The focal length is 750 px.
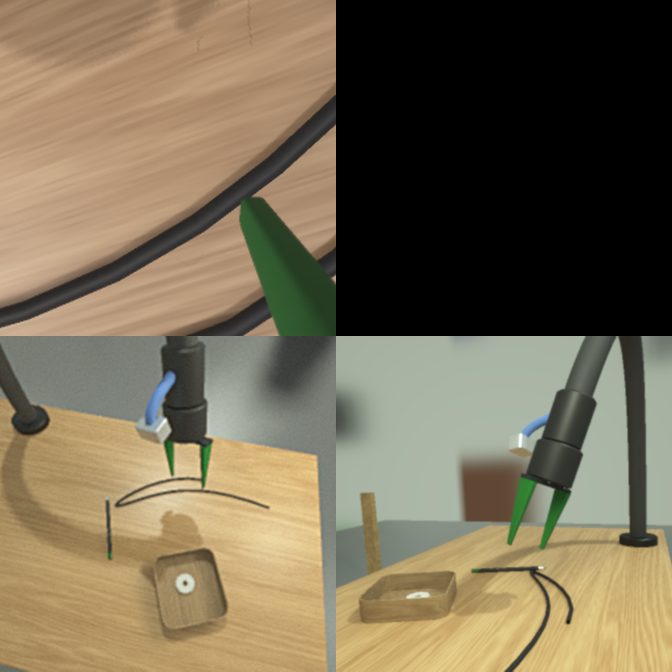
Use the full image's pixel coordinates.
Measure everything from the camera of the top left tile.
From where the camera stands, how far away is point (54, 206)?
0.783 feet

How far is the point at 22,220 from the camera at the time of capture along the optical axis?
241mm

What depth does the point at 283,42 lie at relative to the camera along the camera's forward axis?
217mm

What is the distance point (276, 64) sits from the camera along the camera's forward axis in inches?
8.62

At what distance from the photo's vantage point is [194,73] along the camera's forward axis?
0.223 meters
